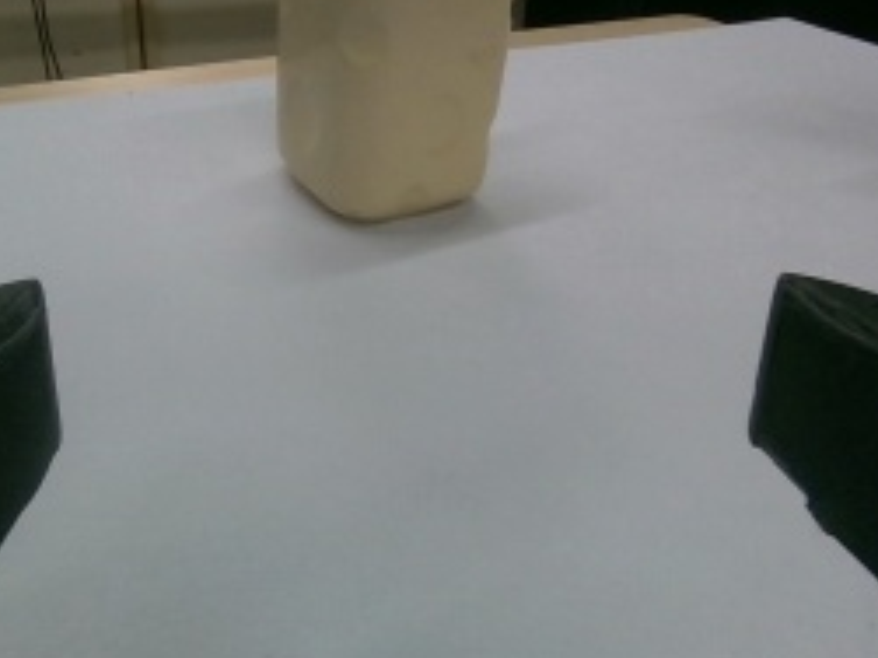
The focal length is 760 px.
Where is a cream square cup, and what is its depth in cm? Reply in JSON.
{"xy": [393, 26], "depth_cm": 28.3}
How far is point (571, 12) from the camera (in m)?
1.507
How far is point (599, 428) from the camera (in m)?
0.236
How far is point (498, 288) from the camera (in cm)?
29.8
